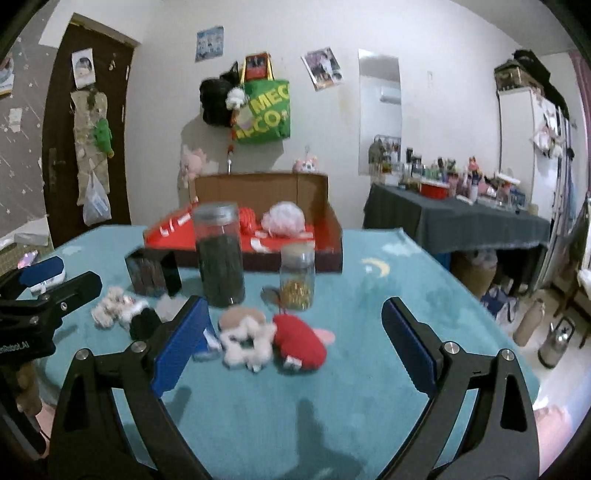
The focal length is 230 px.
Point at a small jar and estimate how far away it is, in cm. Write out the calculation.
Pixel: (297, 276)
Edges: (280, 275), (315, 276)
Span in the image = sqrt((315 - 280)^2 + (276 - 275)^2) = 35 px
Actual span ≈ 4.2 cm
Depth = focal length * actual span / span in the image = 230 * 4.2 / 35 = 27.6 cm
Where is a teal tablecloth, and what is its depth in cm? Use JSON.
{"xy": [369, 369], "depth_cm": 18.0}
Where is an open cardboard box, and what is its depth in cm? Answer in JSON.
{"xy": [259, 192], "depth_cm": 57.6}
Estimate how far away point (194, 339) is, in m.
0.093
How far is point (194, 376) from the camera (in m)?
0.167
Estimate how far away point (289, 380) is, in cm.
17.3
